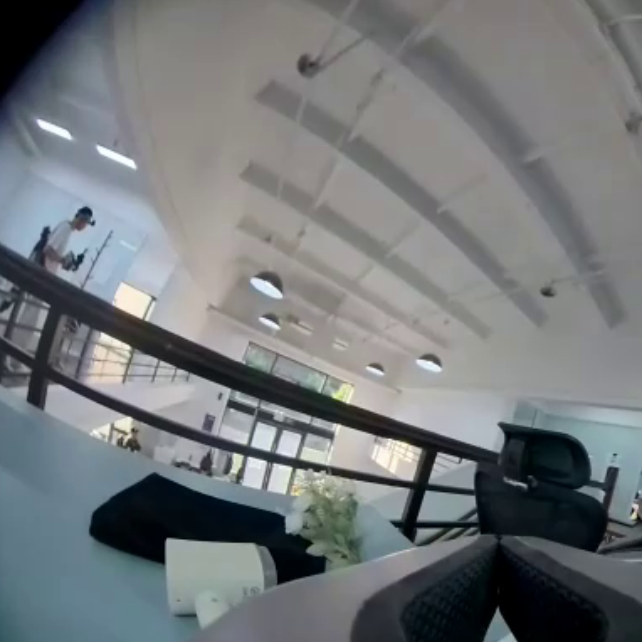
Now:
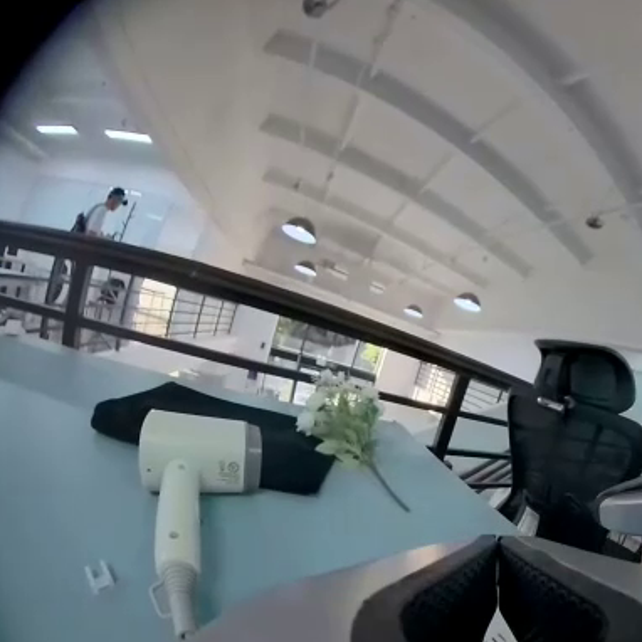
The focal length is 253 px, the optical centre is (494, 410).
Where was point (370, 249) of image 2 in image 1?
[335, 307]
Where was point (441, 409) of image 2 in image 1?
[409, 484]
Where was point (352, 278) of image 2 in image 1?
[315, 334]
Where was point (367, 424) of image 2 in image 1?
[350, 521]
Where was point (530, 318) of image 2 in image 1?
[489, 377]
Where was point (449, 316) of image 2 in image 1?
[410, 375]
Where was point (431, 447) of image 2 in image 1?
[399, 524]
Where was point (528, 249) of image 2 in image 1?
[487, 313]
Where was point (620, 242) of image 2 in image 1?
[572, 308]
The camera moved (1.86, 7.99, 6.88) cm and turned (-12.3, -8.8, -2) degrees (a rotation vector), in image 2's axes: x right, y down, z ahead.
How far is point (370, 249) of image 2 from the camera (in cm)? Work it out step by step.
Same point in image 1: (335, 307)
Lens distortion: too large to triangulate
Depth by eye ≈ 490.6 cm
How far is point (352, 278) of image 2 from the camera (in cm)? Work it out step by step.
Same point in image 1: (315, 334)
Lens distortion: too large to triangulate
Depth by eye ≈ 528.8 cm
